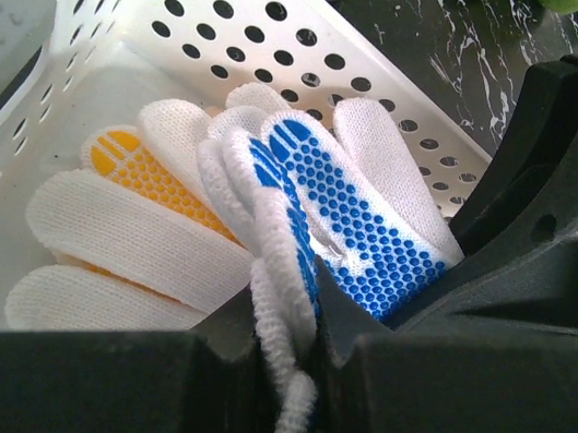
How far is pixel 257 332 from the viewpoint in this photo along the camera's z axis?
0.268ft

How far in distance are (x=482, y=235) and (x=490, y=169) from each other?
2.5 cm

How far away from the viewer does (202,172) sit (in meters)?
0.12

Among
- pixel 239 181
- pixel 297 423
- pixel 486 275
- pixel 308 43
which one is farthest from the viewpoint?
pixel 308 43

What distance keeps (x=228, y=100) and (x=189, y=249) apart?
0.06 meters

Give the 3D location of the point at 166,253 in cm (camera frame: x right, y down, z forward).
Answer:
(-4.4, 1.3, 15.4)

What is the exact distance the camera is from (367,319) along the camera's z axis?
89 mm

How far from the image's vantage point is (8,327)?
14.8 centimetres

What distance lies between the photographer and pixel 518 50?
1.405 ft

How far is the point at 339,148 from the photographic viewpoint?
157 mm

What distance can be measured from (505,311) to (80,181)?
15.4cm

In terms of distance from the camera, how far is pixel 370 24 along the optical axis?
302mm

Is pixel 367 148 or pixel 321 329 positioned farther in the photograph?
pixel 367 148

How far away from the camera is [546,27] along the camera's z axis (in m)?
0.48

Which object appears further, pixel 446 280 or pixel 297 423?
pixel 446 280

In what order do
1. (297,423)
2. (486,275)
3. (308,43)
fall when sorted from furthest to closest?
(308,43)
(486,275)
(297,423)

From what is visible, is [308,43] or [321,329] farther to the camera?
[308,43]

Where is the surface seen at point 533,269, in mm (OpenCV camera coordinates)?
(80, 17, 137)

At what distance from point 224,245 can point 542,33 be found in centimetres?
49.1

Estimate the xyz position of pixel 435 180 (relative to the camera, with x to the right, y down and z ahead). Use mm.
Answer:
(74, -18, 216)

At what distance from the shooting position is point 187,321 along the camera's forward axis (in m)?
0.15

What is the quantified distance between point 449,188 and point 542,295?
0.09 meters

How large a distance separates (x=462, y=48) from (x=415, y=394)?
15.71 inches
